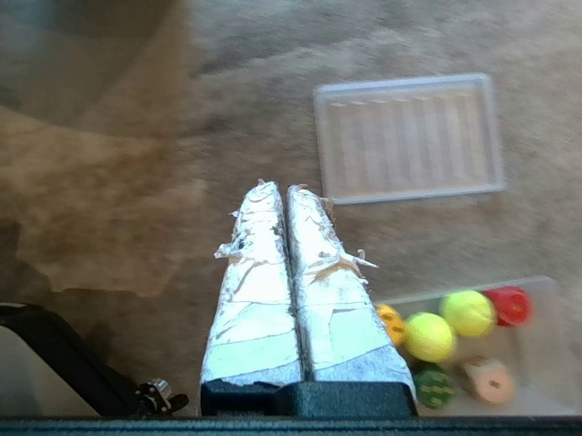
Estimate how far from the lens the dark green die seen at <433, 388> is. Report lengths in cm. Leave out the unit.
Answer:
52.3
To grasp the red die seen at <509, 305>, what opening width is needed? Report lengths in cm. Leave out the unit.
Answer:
5.2
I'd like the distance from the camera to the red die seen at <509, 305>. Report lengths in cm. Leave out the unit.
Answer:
53.6
